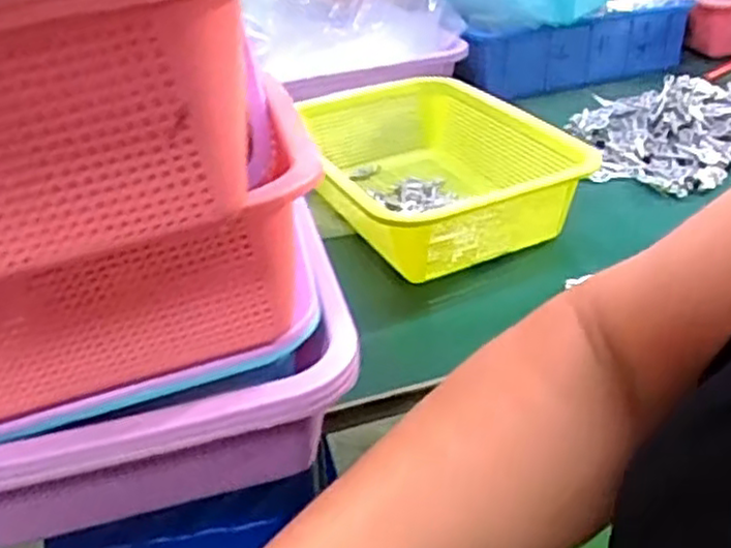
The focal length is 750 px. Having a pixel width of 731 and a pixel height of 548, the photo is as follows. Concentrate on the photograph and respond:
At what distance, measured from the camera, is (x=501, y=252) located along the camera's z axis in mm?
597

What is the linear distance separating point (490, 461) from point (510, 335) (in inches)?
2.57

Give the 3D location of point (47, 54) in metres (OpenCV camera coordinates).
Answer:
(-0.085, -0.059, 0.206)

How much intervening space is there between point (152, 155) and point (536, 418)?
0.168m

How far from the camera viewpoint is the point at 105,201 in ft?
0.771

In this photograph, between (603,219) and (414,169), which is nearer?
(603,219)

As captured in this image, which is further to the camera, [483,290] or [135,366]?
[483,290]

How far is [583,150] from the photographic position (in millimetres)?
581

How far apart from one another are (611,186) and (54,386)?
0.522 metres

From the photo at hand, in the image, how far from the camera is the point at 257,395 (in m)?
0.342

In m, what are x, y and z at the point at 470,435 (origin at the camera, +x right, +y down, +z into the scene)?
(0.041, 0.062, 0.287)

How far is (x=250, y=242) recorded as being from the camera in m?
0.301

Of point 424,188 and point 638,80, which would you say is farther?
point 638,80

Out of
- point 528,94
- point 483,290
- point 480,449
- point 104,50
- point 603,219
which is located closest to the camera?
point 104,50

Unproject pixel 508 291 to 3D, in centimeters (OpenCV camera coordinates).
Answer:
(10.6, 1.3, 54.6)

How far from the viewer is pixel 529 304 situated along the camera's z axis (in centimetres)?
54.6

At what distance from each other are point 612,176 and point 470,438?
48.0 cm

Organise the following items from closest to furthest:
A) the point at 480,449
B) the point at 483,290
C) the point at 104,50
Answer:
the point at 104,50
the point at 480,449
the point at 483,290

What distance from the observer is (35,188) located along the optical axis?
22.8 cm

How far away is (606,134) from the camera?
0.738 m

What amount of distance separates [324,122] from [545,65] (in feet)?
1.009

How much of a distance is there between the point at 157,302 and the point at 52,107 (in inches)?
4.40

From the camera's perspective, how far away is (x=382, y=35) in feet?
3.127
